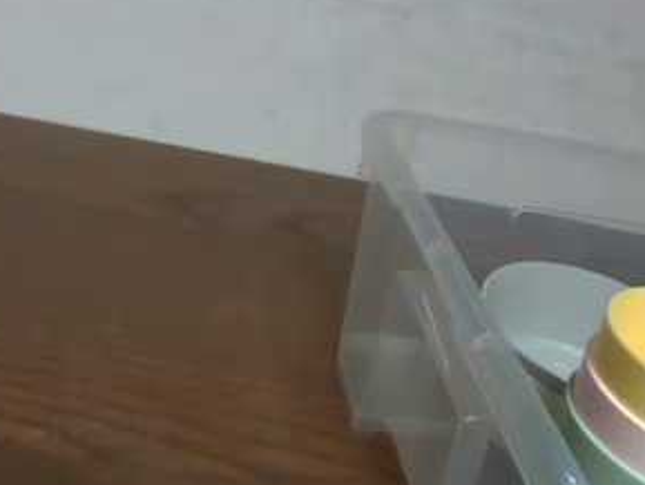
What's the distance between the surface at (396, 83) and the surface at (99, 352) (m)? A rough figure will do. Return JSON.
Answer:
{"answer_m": 0.35}
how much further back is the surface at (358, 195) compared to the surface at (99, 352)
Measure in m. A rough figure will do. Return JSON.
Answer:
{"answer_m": 0.25}
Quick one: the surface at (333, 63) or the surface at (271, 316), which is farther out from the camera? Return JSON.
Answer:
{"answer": "surface at (333, 63)"}
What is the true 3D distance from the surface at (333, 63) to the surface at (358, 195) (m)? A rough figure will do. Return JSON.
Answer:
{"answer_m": 0.11}
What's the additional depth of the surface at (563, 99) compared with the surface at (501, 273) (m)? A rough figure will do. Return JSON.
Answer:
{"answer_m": 0.23}
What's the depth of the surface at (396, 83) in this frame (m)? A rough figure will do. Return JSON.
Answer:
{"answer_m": 0.60}
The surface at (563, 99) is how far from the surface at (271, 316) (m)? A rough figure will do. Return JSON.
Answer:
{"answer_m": 0.34}
